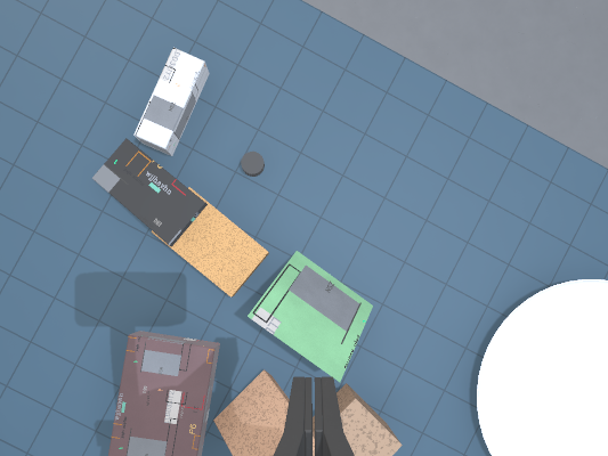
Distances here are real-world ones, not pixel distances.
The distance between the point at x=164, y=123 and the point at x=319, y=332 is 0.201 m.
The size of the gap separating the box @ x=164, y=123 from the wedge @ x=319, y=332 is 0.129 m.
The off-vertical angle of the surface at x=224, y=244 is 90 deg.
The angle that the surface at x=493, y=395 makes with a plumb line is 73 deg.
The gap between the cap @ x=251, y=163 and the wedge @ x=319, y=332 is 0.070 m.
